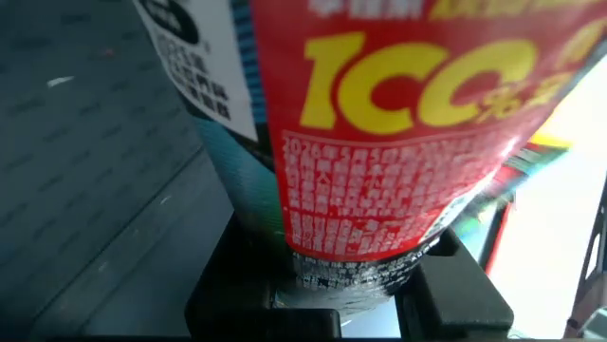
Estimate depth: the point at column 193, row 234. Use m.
0.299 m
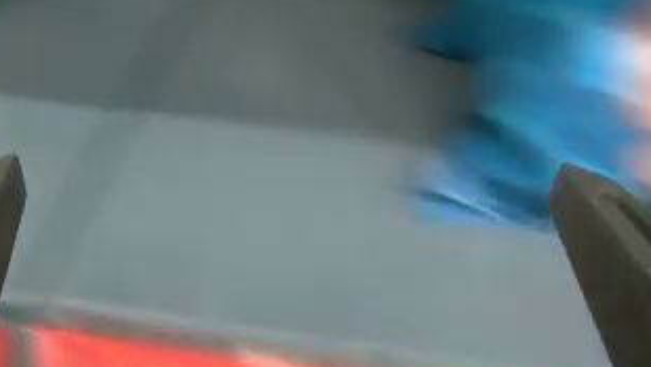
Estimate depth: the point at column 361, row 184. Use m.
0.293 m
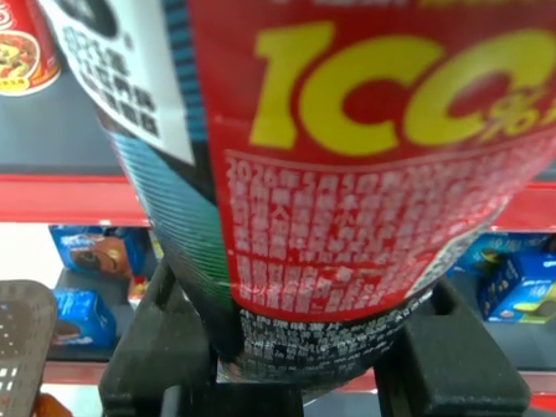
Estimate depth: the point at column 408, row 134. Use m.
0.035 m
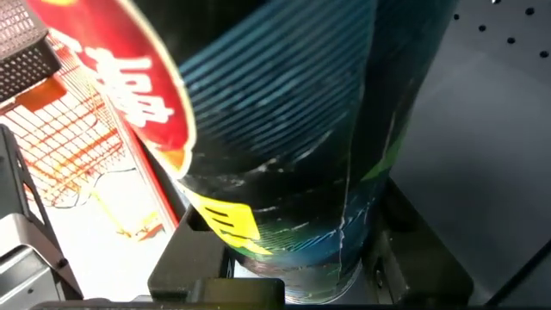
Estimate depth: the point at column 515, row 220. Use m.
0.177 m
